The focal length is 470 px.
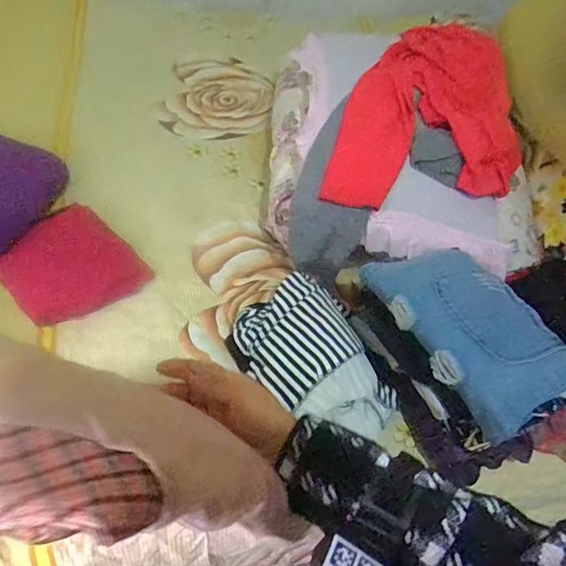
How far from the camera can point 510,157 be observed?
2.330ft

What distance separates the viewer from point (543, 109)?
108.8 cm

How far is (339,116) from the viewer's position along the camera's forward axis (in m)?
0.76

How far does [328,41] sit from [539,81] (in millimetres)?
513

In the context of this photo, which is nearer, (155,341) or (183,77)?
(155,341)

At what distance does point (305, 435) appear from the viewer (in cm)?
35.3

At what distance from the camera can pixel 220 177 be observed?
37.12 inches

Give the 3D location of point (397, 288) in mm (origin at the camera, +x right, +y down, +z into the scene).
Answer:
(148, 7, 605)

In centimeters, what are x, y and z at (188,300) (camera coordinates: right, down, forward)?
(-15.4, 2.9, 76.2)

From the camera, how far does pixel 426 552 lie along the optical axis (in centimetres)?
30.9

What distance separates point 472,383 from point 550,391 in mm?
102

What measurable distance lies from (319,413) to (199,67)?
35.95 inches

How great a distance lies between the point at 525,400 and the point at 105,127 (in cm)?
92.0

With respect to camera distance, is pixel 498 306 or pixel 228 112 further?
pixel 228 112

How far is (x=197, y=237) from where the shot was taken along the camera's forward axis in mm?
849

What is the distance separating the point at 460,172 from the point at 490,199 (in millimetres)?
64

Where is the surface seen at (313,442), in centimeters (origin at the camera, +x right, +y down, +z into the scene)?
(2.3, 12.0, 35.2)

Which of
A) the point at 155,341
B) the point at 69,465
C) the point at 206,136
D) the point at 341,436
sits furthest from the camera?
the point at 206,136

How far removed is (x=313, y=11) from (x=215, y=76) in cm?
44.1

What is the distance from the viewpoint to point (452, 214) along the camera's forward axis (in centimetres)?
72.9

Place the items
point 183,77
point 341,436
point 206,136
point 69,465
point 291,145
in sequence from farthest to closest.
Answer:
1. point 183,77
2. point 206,136
3. point 291,145
4. point 341,436
5. point 69,465

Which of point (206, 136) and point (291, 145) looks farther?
point (206, 136)

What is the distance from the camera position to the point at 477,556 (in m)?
0.30
